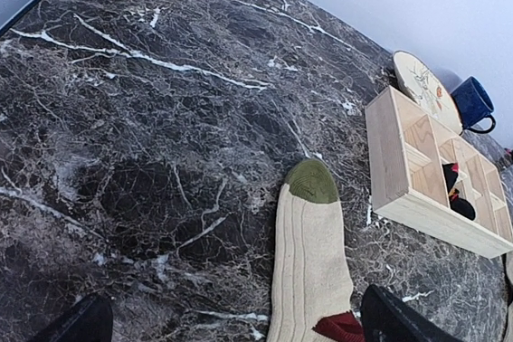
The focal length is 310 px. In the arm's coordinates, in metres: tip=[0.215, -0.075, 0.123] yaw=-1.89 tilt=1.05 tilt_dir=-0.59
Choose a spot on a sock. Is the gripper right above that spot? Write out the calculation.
Sock: at (315, 327)
Where the gripper would land: (164, 316)
Error right in the picture ~ 0.117 m
Error up in the picture ~ -0.011 m
Picture right, in the arm's axes = (cos(yaw), sin(yaw)) = (cos(-1.89), sin(-1.89)) = (-0.314, -0.949)
Picture up, in the arm's axes = (-sin(yaw), cos(yaw)) = (0.949, -0.314)
Move = error right * picture right + error up * picture up = 0.117 * (-0.314, -0.949) + (-0.011) * (0.949, -0.314) = (-0.047, -0.108) m
Goal = tip + move = (0.215, -0.075) + (-0.047, -0.108) = (0.168, -0.183) m
Distance to move = sqrt((-0.047)**2 + (-0.108)**2) = 0.118 m
Lined up (within 0.02 m)? 0.118 >= 0.02, so no
